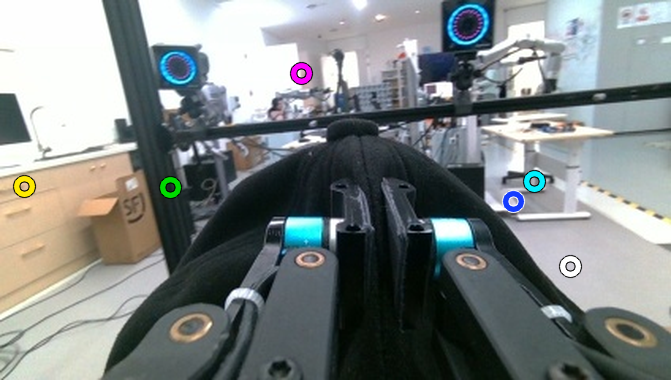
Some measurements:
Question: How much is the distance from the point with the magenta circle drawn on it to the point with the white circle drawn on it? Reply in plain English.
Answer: Around 3.82m.

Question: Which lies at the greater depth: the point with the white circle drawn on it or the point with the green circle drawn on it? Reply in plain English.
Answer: The point with the white circle drawn on it is further.

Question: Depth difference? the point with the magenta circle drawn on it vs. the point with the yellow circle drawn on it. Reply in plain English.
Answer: 2.45m more distance.

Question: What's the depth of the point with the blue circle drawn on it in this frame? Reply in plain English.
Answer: 3.01m from the camera.

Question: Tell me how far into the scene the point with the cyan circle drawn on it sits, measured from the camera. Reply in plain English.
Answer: About 3.40m from the camera.

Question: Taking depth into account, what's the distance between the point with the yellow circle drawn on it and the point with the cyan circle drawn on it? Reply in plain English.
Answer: They're about 4.16m apart.

